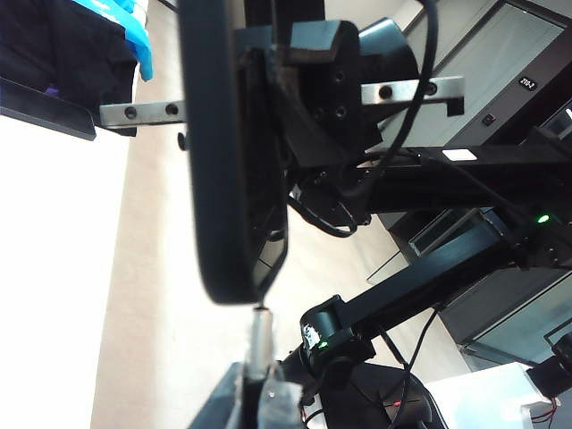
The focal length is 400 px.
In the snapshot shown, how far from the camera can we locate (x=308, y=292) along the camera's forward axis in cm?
224.5

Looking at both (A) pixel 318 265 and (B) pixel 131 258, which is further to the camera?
(A) pixel 318 265

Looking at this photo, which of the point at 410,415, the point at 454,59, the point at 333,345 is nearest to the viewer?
the point at 333,345

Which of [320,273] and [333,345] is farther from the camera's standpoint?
[320,273]

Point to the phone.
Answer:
[228, 161]

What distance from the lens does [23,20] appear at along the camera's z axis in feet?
2.047

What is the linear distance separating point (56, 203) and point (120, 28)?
1.364ft

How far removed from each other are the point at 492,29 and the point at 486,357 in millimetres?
2731

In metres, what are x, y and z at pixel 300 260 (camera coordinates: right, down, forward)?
(0.043, 0.273, 2.449)

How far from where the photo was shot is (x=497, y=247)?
417 mm

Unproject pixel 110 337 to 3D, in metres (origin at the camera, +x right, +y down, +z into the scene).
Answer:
(-0.591, 0.394, 1.317)

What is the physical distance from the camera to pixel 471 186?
0.340 m

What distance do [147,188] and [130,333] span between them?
83.9cm

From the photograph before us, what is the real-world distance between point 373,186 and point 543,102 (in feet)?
11.341

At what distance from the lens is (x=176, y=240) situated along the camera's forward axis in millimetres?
1867

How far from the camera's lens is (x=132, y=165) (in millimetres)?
2055

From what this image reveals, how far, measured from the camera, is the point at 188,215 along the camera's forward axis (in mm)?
2062

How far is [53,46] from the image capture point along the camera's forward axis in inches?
25.58
